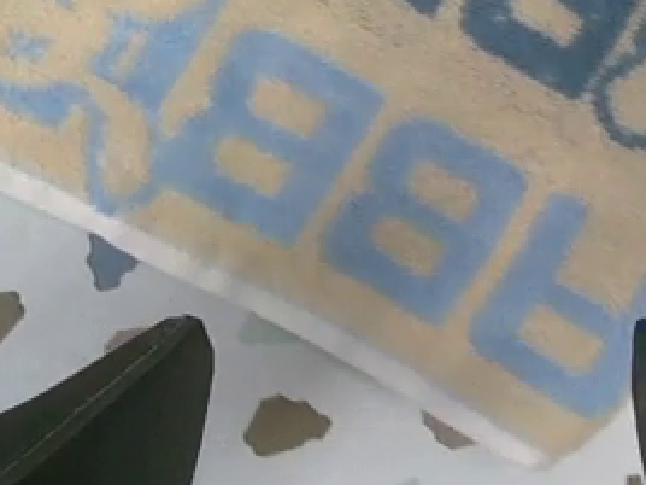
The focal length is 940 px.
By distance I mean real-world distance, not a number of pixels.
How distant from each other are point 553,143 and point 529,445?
0.251 ft

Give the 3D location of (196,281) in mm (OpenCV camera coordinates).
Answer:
(-27, 8, 218)

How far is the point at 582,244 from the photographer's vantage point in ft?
0.734

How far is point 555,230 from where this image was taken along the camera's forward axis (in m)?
0.222

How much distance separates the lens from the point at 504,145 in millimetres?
216

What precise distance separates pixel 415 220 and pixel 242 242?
0.040m

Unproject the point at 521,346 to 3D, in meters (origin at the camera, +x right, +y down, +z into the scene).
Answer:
(0.049, 0.025, 0.228)

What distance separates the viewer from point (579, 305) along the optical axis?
227mm

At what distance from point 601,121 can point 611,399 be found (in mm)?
71

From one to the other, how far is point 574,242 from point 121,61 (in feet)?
0.366

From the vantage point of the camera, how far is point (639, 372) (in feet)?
0.448

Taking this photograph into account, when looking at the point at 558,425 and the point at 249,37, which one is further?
the point at 558,425

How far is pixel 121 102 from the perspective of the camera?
207 millimetres

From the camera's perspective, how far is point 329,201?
21.6cm

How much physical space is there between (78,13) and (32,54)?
0.013m

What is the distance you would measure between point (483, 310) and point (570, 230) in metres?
0.029

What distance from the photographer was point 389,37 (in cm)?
20.8

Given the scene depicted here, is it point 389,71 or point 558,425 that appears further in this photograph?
point 558,425

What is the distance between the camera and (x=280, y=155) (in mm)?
213

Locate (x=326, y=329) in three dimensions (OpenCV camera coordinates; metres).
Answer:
(0.001, 0.020, 0.223)
